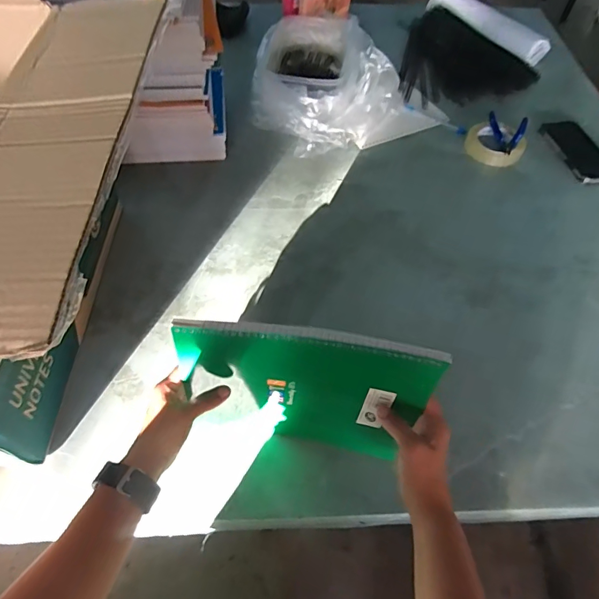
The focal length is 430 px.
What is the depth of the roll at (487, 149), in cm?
81.4
